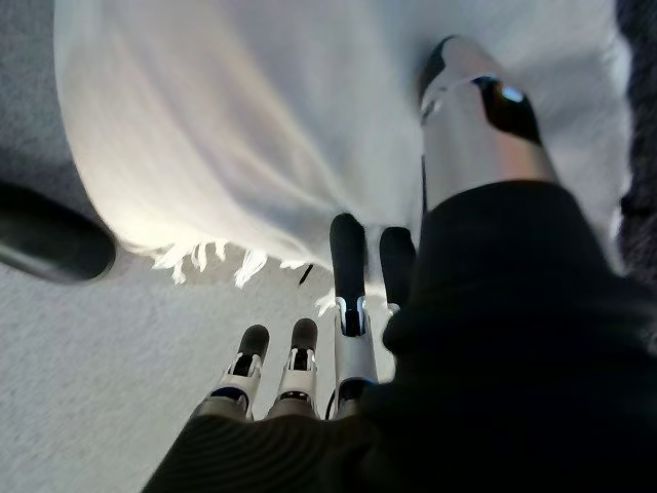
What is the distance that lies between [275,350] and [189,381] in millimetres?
104

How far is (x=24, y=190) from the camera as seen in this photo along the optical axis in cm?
28.7

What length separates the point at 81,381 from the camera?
1.040 feet

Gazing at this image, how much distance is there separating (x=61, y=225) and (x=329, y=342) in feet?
1.055

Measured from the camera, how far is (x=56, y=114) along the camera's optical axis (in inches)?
11.68

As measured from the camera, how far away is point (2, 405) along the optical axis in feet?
0.950

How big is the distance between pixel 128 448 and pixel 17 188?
28.3cm

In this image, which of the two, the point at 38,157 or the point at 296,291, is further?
the point at 296,291

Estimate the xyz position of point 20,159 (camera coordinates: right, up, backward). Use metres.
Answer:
(-0.282, 0.084, -0.287)

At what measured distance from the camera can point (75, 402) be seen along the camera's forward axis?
315mm

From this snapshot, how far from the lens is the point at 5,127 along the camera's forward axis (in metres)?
0.283

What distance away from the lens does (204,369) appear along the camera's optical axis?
36.8 centimetres

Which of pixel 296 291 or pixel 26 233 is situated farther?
pixel 296 291

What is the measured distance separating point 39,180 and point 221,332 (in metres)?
0.231

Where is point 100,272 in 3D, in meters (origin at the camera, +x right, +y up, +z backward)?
(-0.228, -0.022, -0.317)

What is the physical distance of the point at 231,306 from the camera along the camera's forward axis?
37.7 centimetres

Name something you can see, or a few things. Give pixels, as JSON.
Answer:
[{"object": "cushion", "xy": [235, 122]}]
